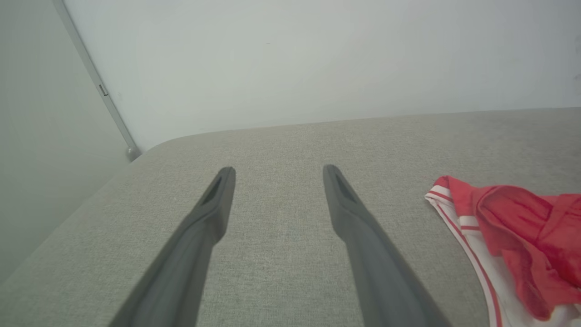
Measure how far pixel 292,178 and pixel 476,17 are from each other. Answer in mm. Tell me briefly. distance from pixel 292,178 to pixel 476,17 is roughly 613 millimeters
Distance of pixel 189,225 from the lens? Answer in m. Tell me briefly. In this image, the depth of pixel 189,225 is roughly 0.075 meters.
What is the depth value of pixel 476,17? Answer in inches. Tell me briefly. The z-distance from the camera to pixel 476,17 is 20.4 inches.
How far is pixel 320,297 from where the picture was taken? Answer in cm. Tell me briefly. The camera is separated from pixel 320,297 by 18.9 centimeters.
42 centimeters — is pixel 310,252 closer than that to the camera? Yes
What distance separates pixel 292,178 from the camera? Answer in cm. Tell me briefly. Pixel 292,178 lies at roughly 32.0 centimeters from the camera.
